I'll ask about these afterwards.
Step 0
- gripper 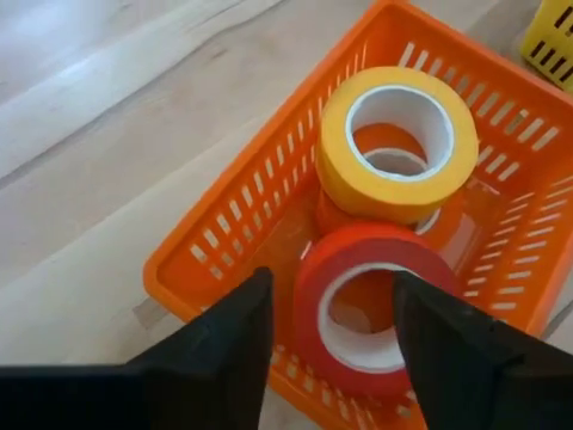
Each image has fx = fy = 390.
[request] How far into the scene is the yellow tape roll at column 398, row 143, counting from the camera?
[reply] Somewhere near 15.6 cm.
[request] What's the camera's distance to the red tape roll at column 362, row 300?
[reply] 14.9 cm.
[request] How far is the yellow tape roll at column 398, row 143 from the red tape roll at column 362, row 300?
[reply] They're about 6.4 cm apart.
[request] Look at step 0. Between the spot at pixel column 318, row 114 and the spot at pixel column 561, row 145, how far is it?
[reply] It comes to 10.3 cm.
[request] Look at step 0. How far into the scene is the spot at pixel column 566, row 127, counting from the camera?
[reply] Roughly 15.1 cm from the viewpoint.
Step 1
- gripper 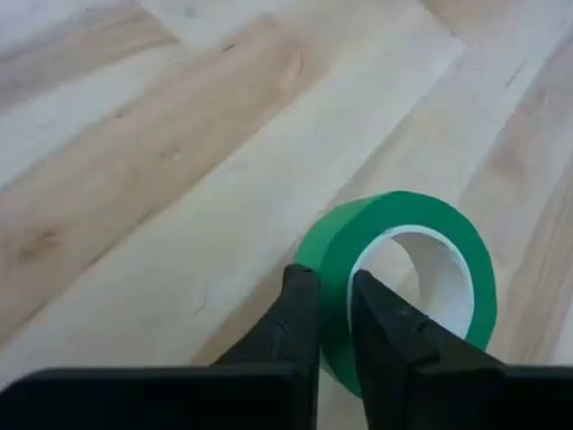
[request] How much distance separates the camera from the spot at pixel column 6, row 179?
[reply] About 12.5 cm from the camera.
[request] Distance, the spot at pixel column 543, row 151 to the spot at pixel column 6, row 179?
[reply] Roughly 25.6 cm.
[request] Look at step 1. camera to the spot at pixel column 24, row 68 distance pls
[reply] Somewhere near 13.7 cm.
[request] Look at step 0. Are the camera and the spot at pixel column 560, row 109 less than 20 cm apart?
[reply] yes
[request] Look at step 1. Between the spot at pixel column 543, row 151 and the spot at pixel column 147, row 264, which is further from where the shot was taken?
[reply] The spot at pixel column 543, row 151, by depth.
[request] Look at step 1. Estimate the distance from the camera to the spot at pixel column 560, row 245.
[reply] The spot at pixel column 560, row 245 sits about 19.9 cm away.
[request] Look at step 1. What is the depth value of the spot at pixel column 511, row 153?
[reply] 20.7 cm from the camera.
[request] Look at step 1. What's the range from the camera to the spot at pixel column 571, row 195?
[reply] Roughly 21.3 cm.
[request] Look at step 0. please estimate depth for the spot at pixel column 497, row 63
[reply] Estimated at 15.0 cm.
